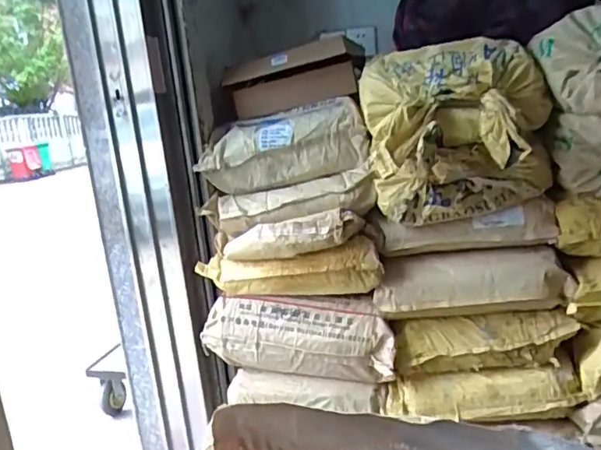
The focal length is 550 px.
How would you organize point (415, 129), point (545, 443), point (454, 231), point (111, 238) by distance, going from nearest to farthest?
point (545, 443)
point (415, 129)
point (454, 231)
point (111, 238)

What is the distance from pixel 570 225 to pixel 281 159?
618 mm

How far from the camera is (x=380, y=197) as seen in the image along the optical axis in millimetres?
1208

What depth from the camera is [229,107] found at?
133.0cm

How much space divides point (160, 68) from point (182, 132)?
5.97 inches

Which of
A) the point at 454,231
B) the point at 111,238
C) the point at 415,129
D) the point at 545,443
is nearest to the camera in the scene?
the point at 545,443

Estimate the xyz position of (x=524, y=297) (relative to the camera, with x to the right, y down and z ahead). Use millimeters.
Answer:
(469, 151, 1171)

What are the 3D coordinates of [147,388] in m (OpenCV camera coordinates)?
(-0.414, 0.444, 1.467)

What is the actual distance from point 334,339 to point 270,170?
1.375 feet

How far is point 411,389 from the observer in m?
1.277

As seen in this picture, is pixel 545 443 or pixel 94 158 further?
pixel 94 158

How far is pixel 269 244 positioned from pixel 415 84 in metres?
0.466

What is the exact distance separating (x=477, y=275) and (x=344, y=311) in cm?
30.8

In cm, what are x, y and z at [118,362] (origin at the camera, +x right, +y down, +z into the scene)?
(-60.8, 46.1, 180.9)

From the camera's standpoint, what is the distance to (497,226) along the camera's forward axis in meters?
1.201

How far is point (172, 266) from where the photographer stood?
1341 mm

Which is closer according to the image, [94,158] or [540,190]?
[540,190]

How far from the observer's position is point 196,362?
1.383 m

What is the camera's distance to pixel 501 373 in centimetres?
124.3

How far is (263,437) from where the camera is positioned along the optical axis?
0.579 meters

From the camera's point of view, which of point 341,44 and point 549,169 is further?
point 341,44

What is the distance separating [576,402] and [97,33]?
4.326 ft

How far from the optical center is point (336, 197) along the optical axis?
48.57 inches
